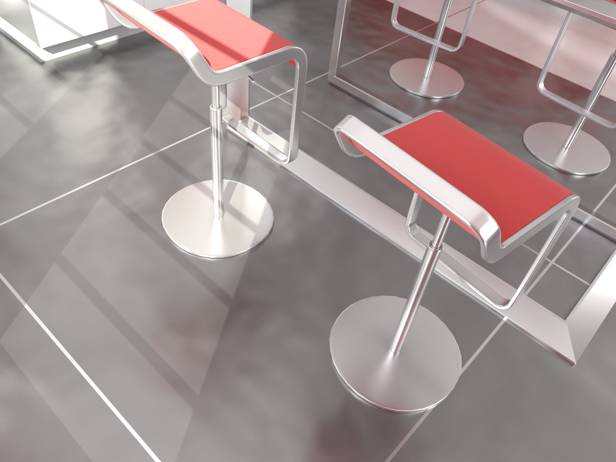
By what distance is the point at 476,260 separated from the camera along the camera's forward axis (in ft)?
6.62

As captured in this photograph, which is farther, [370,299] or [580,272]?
[580,272]

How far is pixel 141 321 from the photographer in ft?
5.51

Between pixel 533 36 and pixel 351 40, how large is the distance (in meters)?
1.28

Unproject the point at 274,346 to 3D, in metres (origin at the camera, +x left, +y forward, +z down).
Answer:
(0.11, 1.66, 0.36)

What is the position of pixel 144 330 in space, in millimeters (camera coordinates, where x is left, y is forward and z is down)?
(510, 1658, 309)

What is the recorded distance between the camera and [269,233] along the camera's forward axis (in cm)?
200

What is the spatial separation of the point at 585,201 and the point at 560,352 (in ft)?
2.90

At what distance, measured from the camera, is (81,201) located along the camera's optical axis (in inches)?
79.8

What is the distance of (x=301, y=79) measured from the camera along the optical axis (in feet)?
5.27

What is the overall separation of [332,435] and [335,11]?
9.35ft

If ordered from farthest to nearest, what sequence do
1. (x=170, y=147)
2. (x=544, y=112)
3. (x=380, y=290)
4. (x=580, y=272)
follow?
1. (x=544, y=112)
2. (x=170, y=147)
3. (x=580, y=272)
4. (x=380, y=290)

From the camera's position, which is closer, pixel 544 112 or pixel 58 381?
pixel 58 381

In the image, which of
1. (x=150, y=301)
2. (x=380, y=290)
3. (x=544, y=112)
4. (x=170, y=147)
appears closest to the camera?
(x=150, y=301)

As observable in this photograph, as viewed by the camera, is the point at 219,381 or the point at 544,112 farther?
the point at 544,112

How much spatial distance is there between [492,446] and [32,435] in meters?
1.25

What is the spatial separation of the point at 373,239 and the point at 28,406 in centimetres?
125

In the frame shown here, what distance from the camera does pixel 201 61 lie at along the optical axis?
50.8 inches

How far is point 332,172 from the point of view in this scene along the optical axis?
222 cm

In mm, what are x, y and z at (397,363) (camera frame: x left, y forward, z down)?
(-279, 1652, 411)

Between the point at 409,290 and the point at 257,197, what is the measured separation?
2.30ft

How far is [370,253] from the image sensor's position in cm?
199

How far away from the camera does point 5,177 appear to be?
208cm
